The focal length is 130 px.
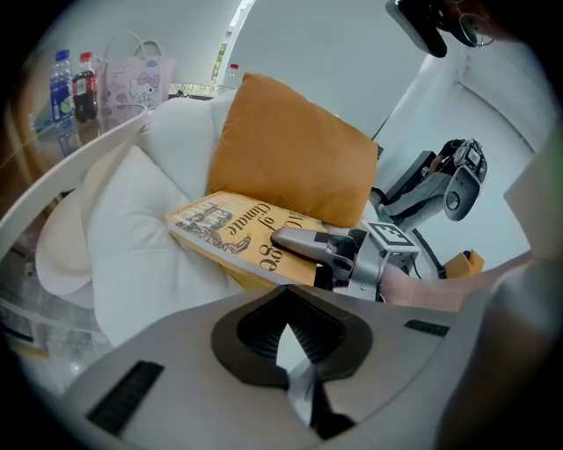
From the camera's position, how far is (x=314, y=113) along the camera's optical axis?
0.292m

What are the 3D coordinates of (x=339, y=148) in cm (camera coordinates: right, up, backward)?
(15.4, 20.7, -32.1)

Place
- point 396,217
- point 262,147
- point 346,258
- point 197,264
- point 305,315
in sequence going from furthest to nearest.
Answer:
point 396,217 > point 262,147 > point 197,264 > point 346,258 > point 305,315

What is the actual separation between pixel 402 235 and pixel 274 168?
0.909 feet

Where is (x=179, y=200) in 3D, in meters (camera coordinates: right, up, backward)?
(-0.209, 0.045, -0.225)

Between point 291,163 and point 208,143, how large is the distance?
215mm

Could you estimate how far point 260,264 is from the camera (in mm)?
149

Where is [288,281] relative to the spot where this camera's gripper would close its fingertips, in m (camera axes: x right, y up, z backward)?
(-0.003, -0.012, -0.030)

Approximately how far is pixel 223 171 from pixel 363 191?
1.345 ft

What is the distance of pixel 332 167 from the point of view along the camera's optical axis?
0.326 metres

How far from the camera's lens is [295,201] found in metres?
0.347

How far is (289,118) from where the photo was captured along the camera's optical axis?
0.897ft

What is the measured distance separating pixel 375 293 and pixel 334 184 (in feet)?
0.987

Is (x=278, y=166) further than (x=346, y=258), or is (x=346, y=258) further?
(x=278, y=166)

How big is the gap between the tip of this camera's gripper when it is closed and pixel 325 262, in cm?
6.0

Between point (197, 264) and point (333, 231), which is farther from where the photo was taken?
point (333, 231)

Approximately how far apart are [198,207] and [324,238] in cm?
20.4

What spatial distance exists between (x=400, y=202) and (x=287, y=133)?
1.849 metres

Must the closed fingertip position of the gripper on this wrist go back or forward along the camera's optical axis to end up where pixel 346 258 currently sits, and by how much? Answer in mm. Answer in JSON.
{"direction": "forward", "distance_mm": 28}

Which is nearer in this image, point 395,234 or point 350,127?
point 395,234

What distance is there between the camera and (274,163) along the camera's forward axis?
29.3 centimetres

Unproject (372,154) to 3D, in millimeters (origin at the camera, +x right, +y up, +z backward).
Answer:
(305, 238, -378)

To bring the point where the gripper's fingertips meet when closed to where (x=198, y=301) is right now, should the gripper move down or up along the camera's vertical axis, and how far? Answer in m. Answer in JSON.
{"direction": "down", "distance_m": 0.059}

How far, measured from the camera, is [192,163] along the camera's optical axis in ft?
0.840

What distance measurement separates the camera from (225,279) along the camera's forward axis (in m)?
0.183

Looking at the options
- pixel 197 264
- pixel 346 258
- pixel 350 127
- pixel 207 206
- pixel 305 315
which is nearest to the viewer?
pixel 305 315

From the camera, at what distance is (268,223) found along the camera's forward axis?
0.712 feet
